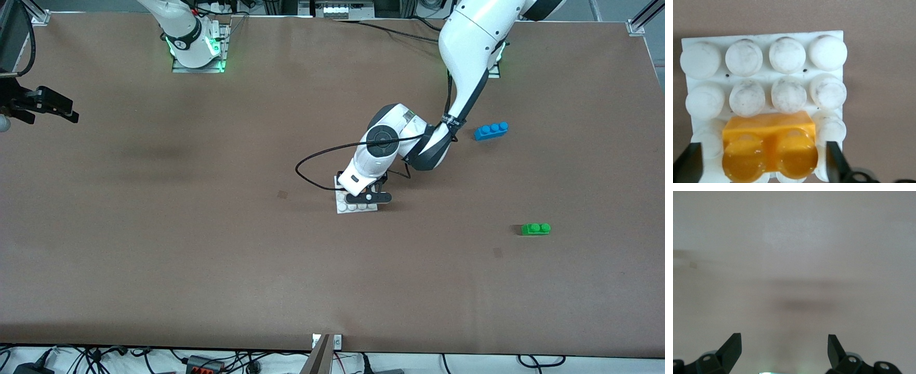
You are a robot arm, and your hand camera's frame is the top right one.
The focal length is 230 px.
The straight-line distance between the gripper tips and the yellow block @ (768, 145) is 1.4 centimeters.
